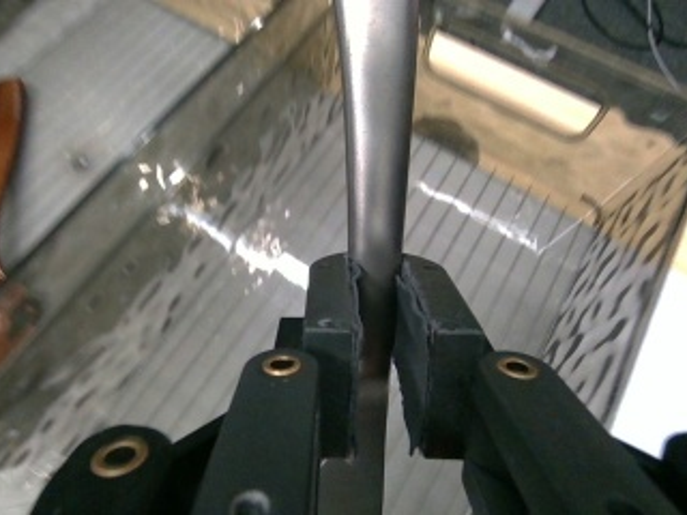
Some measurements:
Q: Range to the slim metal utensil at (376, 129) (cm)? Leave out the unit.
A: 8.3
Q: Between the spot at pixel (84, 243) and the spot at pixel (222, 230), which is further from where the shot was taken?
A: spot at pixel (222, 230)
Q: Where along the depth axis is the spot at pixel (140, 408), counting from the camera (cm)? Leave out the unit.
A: 19.4
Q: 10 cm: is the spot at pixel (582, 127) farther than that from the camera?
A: Yes
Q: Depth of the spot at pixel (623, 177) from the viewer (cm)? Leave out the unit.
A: 22.0
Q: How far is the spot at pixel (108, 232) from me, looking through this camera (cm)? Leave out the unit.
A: 16.3
